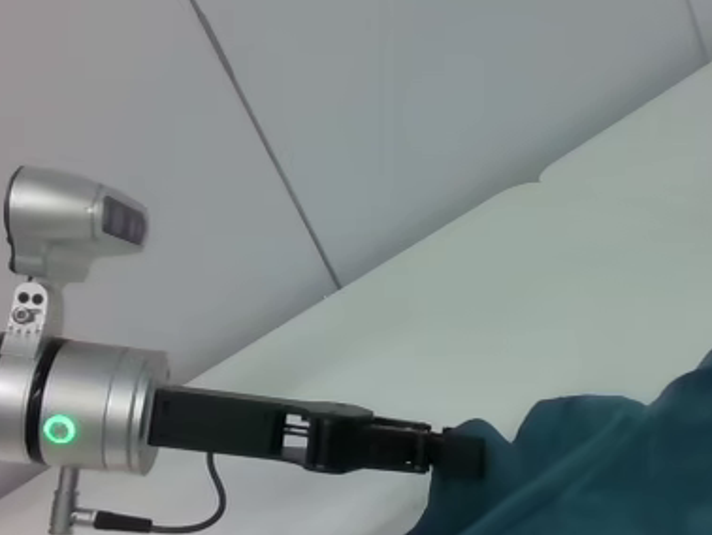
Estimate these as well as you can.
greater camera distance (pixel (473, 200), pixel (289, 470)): Pixel (473, 200)
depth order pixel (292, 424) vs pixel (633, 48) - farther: Pixel (633, 48)
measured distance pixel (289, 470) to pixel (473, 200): 35 cm
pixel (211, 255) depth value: 88 cm
